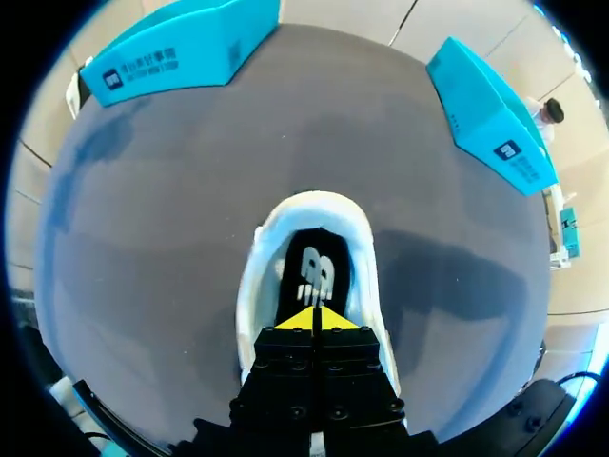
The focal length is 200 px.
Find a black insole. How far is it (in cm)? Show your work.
Location: (316, 280)
Opposite edges: (282, 274), (349, 283)
Apparent size = √((349 - 282)² + (283 - 274)²) = 68 px
Real size ≈ 4.0 cm
Depth = focal length · real size / apparent size = 200 · 4.0 / 68 = 11.8 cm
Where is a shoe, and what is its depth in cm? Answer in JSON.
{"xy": [311, 257], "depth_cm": 11.3}
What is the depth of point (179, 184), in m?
0.188
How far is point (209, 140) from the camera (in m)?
0.203
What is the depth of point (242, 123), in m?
0.215
